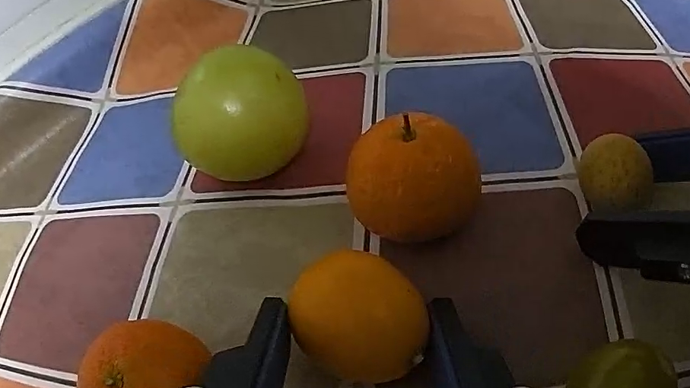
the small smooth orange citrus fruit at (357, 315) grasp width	36 millimeters
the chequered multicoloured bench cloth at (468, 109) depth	185 millimeters
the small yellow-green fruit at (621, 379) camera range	86 millimeters
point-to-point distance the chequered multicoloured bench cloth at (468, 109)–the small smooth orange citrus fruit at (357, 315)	111 millimeters
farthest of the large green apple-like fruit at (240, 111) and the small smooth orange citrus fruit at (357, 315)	The large green apple-like fruit
